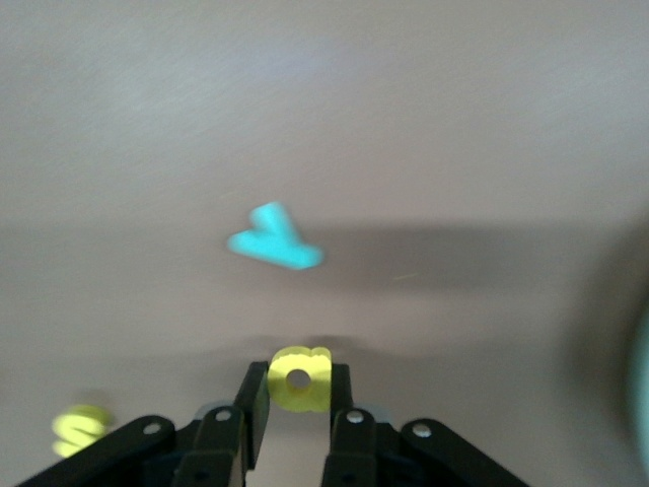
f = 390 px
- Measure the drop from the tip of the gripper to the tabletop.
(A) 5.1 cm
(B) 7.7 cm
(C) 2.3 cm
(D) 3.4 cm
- (C)
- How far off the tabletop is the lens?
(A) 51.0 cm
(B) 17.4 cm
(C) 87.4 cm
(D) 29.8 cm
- (B)
